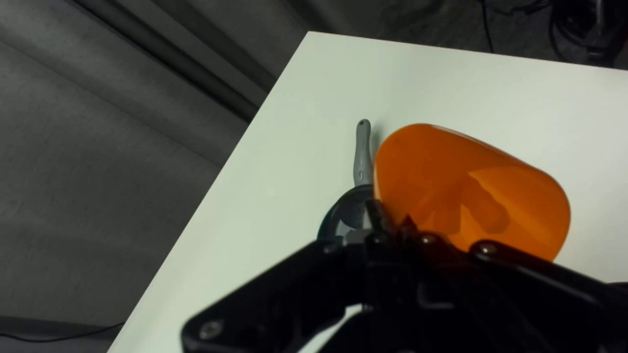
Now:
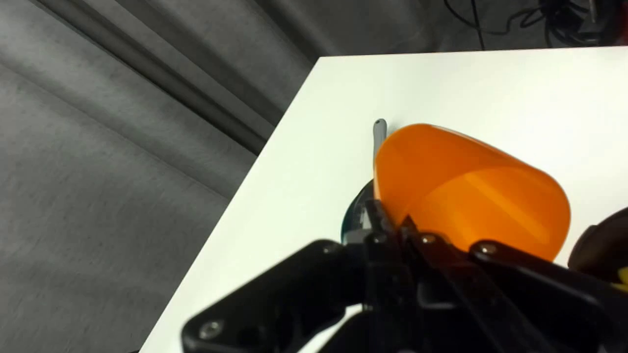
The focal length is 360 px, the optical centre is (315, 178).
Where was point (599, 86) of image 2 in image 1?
[594, 111]
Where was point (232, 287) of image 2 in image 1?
[211, 275]
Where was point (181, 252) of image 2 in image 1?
[169, 215]
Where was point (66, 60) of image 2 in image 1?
[36, 17]
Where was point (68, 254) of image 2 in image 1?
[54, 218]
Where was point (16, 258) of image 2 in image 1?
[1, 221]
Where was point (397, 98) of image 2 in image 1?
[385, 92]
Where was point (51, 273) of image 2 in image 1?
[37, 236]
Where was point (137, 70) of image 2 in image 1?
[116, 28]
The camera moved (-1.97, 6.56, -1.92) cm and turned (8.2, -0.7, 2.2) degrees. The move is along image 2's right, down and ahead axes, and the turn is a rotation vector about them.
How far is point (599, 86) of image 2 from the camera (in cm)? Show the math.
Match in image 1: (594, 111)
Lens distortion: small
With the camera's turn undone = (594, 111) rotated by (-8.2, 0.7, -2.2) degrees = (594, 152)
Disparity in y = 152 - 86 = 66 px
Pixels from centre = 152 - 178 = -26 px
Depth = (focal length × move down - pixels from centre × move ahead) / disparity = (360 × 6.56 - (-26) × (-1.92)) / 66 = (2361.6 - 49.92) / 66 = 2311.68 / 66 = 35.0 cm
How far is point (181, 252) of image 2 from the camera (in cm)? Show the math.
Match in image 1: (169, 215)
Lens distortion: small
With the camera's turn undone = (169, 215) rotated by (-8.2, 0.7, -2.2) degrees = (173, 274)
Disparity in y = 274 - 252 = 22 px
Pixels from centre = 274 - 178 = 96 px
Depth = (focal length × move down - pixels from centre × move ahead) / disparity = (360 × 6.56 - 96 × (-1.92)) / 22 = (2361.6 - (-184.32)) / 22 = 2545.92 / 22 = 115.7 cm
